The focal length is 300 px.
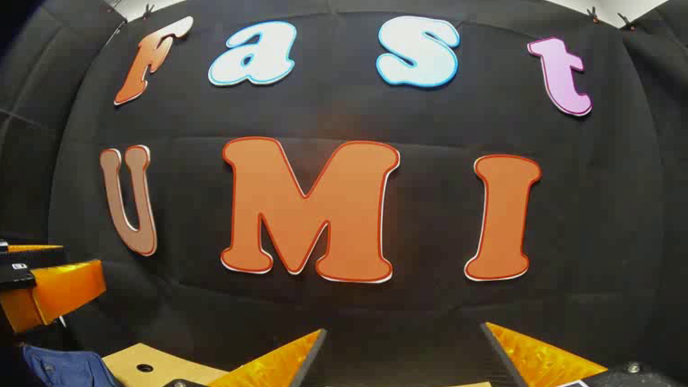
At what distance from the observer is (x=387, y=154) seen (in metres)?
0.523

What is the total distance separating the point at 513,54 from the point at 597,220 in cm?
48.6

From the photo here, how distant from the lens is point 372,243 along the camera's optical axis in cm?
52.7

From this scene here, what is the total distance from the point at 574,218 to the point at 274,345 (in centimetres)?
75.7

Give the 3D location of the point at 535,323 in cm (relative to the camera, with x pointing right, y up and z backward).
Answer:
(42.4, -34.1, -49.2)

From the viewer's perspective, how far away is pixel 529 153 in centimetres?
50.1

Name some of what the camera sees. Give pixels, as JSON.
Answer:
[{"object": "table", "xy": [158, 367]}, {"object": "dark blue schoolbag", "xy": [76, 381]}]

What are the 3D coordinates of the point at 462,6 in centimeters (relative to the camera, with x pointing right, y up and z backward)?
(27.1, 54.5, -54.8)

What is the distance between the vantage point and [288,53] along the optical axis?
0.573 metres

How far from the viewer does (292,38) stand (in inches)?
22.71

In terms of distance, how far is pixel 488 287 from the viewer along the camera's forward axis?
509 mm

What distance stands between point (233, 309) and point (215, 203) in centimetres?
27.0

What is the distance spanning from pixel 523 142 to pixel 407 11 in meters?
0.443

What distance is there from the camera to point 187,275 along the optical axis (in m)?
0.586

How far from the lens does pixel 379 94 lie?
0.538m
